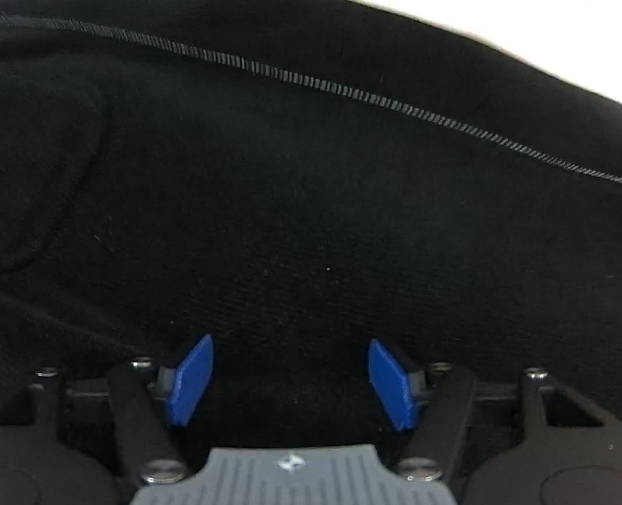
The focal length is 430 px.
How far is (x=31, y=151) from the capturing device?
0.172m

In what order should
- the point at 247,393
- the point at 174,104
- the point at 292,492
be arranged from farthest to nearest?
the point at 174,104
the point at 247,393
the point at 292,492

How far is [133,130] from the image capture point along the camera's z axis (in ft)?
0.573

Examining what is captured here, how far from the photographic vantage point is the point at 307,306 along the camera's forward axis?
0.510ft

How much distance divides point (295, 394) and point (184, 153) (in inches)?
4.11

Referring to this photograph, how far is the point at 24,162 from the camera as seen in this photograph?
171 mm

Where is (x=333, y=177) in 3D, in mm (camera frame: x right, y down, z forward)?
(9, -30, 170)

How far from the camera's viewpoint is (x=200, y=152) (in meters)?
0.171

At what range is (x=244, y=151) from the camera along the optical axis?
17.2 cm

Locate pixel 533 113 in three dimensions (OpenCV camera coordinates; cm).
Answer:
(10.7, -6.6, 18.2)

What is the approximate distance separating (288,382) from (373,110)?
118 millimetres

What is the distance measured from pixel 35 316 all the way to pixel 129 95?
0.107m

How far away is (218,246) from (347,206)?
0.051 meters

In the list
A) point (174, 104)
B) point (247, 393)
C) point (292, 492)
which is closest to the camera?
point (292, 492)

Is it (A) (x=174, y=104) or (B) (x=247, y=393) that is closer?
(B) (x=247, y=393)

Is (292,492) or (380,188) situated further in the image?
(380,188)

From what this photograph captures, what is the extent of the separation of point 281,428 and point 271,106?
0.129m

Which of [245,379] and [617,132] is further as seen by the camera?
[617,132]

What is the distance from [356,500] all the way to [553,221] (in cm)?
16.0

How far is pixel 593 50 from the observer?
0.800 feet

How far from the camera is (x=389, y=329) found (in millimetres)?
155

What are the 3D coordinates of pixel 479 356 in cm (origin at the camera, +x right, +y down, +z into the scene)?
(6.3, 3.9, 15.2)

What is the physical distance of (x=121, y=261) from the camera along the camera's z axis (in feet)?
0.519
